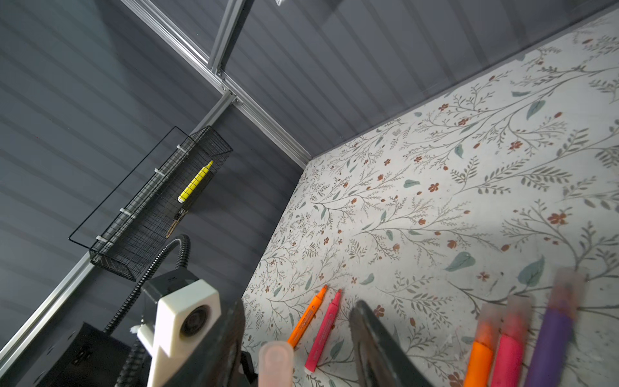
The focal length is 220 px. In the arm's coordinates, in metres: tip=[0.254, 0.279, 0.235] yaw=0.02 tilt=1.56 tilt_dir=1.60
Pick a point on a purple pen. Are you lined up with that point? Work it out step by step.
Purple pen: pixel (553, 337)
Spot straight below the gripper: below the picture
Offset right in the picture ≈ 0.078 m
Offset up in the picture ≈ 0.039 m
Picture right, in the arm's axes = (cos(yaw), sin(yaw)) = (cos(0.02), sin(0.02)) = (1.000, 0.020)
Picture up, in the arm's axes = (-sin(yaw), cos(yaw)) = (-0.020, 1.000)
Move = offset right × picture right + offset up × picture up = 0.078 × (1.000, 0.020) + 0.039 × (-0.020, 1.000) = (0.077, 0.041) m
New position = tip + move = (0.254, 0.279) + (0.077, 0.041) = (0.331, 0.320) m
Length of the move = √(0.077² + 0.041²) = 0.087 m
Lined up (within 0.02 m)? 0.087 ≥ 0.02, so no
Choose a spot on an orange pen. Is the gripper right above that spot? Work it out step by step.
Orange pen: pixel (304, 323)
Spot straight below the gripper: below the picture
Offset right in the picture ≈ -0.196 m
Offset up in the picture ≈ 0.177 m
Picture right, in the arm's axes = (cos(yaw), sin(yaw)) = (cos(0.02), sin(0.02)) = (1.000, 0.020)
Picture up, in the arm's axes = (-sin(yaw), cos(yaw)) = (-0.020, 1.000)
Move = offset right × picture right + offset up × picture up = -0.196 × (1.000, 0.020) + 0.177 × (-0.020, 1.000) = (-0.200, 0.173) m
New position = tip + move = (0.254, 0.279) + (-0.200, 0.173) = (0.054, 0.452) m
Length of the move = √((-0.200)² + 0.173²) = 0.264 m
Lined up (within 0.02 m)? 0.264 ≥ 0.02, so no
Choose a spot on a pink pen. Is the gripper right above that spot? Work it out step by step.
Pink pen: pixel (332, 312)
Spot straight below the gripper: below the picture
Offset right in the picture ≈ -0.132 m
Offset up in the picture ≈ 0.165 m
Picture right, in the arm's axes = (cos(yaw), sin(yaw)) = (cos(0.02), sin(0.02)) = (1.000, 0.020)
Picture up, in the arm's axes = (-sin(yaw), cos(yaw)) = (-0.020, 1.000)
Move = offset right × picture right + offset up × picture up = -0.132 × (1.000, 0.020) + 0.165 × (-0.020, 1.000) = (-0.135, 0.162) m
New position = tip + move = (0.254, 0.279) + (-0.135, 0.162) = (0.119, 0.441) m
Length of the move = √((-0.135)² + 0.162²) = 0.211 m
Lined up (within 0.02 m)? 0.211 ≥ 0.02, so no
